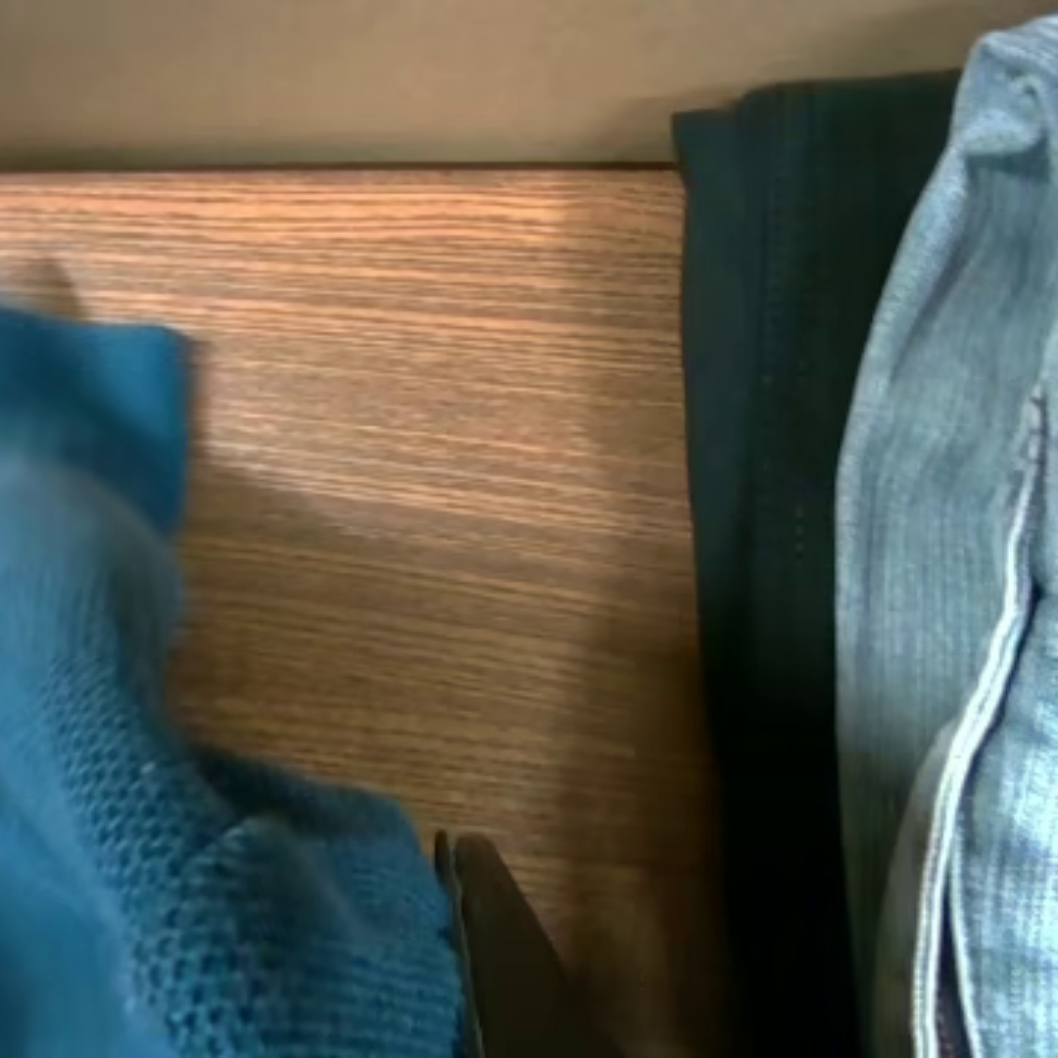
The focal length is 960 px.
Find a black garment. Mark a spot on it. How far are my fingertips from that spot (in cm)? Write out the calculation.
Where the fingertips would meet: pixel (435, 876), depth ~ 9.5 cm
Black garment: pixel (809, 163), depth ~ 19.7 cm
Ahead = object depth - fingertip depth = 19.7 - 9.5 = 10.2 cm
Right of the fingertips ~ 7.8 cm
Down from the fingertips ~ -11.0 cm
Total distance = sqrt(ahead**2 + right**2 + down**2) = sqrt(10.2**2 + 7.8**2 + (-11.0)**2) = 16.9 cm
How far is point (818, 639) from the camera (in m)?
0.179
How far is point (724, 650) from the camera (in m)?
0.191
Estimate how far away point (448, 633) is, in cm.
22.6
